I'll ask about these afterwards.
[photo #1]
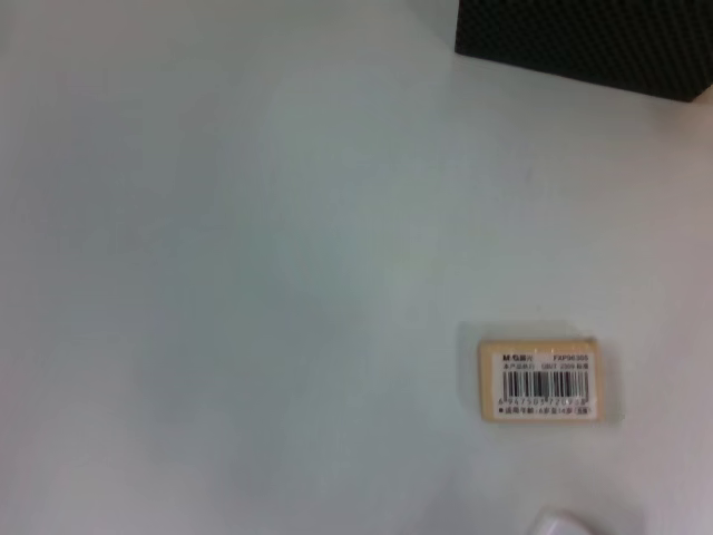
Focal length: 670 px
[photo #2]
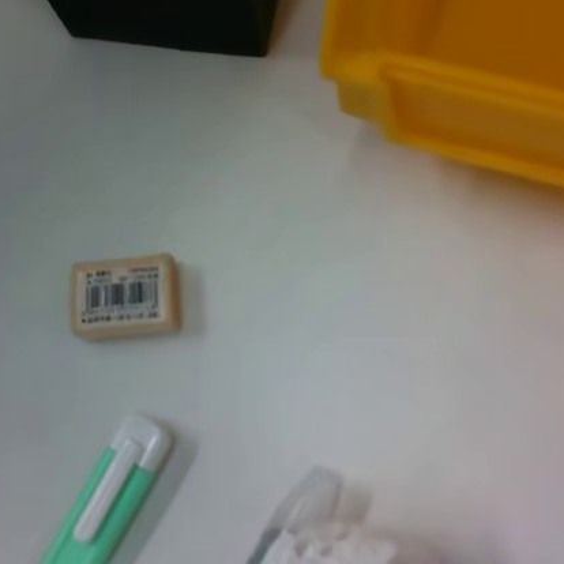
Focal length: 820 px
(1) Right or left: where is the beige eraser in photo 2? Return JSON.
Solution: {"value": "left"}
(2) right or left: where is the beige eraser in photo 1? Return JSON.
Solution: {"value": "right"}
